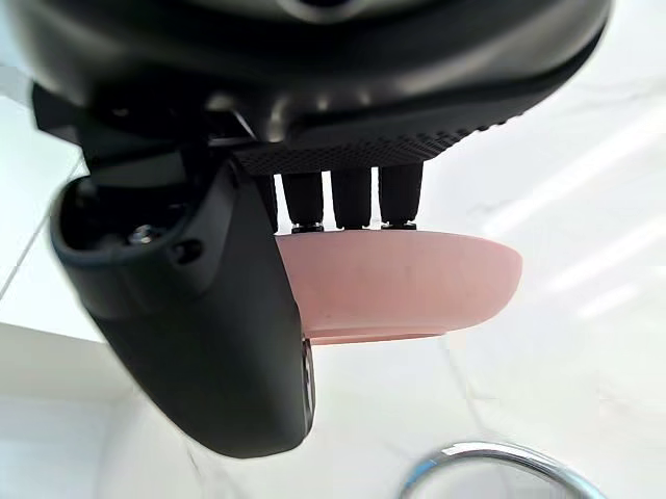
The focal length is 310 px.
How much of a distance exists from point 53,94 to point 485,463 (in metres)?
0.41

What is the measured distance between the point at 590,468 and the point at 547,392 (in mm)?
67

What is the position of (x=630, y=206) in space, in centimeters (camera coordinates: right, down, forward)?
(31.5, -5.2, 33.8)

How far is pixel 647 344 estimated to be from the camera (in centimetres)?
28.2

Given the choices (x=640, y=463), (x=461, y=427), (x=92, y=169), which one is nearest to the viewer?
(x=92, y=169)

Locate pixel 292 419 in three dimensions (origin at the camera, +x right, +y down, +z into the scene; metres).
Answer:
(-0.012, 0.042, 0.080)

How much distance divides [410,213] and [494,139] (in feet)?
1.50

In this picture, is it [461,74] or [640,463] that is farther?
[640,463]

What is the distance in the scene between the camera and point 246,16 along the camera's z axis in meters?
0.04

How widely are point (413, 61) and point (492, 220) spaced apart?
0.43 m

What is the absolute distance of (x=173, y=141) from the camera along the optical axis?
2.05 inches

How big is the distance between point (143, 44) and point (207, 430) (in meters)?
0.07

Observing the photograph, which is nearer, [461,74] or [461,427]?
[461,74]

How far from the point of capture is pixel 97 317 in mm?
49

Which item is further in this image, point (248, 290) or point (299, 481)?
point (299, 481)

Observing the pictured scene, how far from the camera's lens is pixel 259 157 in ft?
0.23

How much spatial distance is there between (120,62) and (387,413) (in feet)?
1.45

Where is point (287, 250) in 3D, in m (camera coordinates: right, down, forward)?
(-0.016, -0.001, 0.097)

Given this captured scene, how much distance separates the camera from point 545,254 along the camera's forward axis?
0.37 metres

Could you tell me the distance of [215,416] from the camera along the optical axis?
66 mm

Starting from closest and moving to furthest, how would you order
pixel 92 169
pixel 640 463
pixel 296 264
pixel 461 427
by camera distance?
pixel 92 169 → pixel 296 264 → pixel 640 463 → pixel 461 427

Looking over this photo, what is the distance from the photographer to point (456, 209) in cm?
47.5

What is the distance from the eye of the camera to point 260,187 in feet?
0.28
